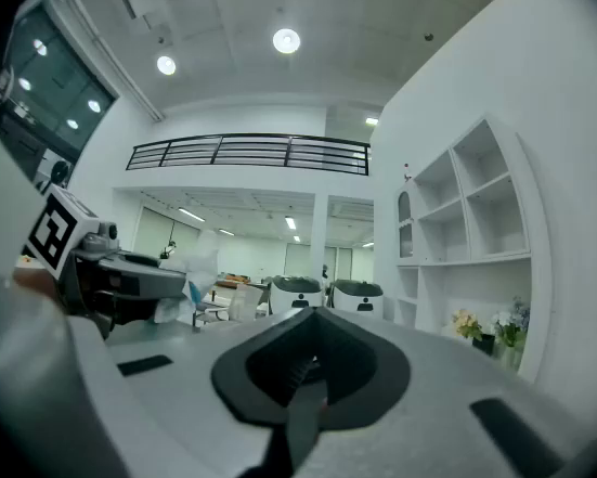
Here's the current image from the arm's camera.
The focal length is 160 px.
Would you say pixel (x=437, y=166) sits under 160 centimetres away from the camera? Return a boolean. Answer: True
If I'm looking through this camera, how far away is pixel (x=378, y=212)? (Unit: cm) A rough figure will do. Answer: 224 centimetres
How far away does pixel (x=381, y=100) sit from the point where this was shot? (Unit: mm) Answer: 2688 millimetres
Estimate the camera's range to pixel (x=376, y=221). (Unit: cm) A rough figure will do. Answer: 232 centimetres
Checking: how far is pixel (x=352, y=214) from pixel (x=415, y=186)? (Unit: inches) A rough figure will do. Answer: 103 inches
